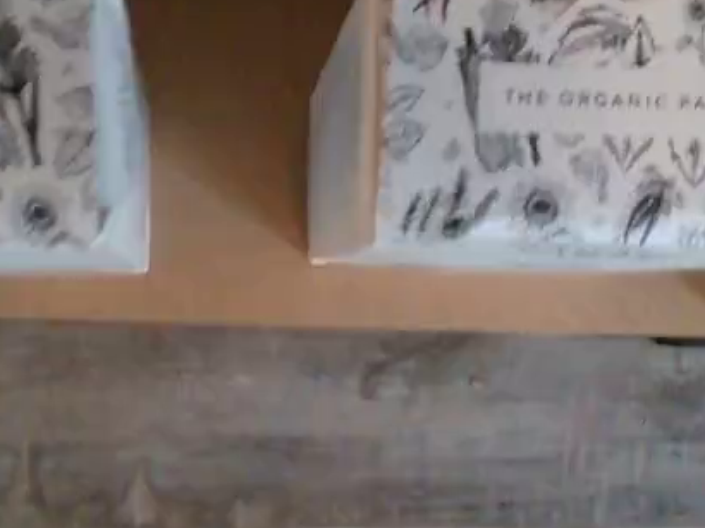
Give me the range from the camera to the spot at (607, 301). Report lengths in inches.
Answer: Roughly 16.6 in
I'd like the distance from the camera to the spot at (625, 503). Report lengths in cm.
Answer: Roughly 49.2 cm
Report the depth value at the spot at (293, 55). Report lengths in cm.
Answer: Roughly 40.6 cm
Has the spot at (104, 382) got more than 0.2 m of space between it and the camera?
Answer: Yes
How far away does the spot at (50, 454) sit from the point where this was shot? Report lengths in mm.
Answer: Roughly 456 mm
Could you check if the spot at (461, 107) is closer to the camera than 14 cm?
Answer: No
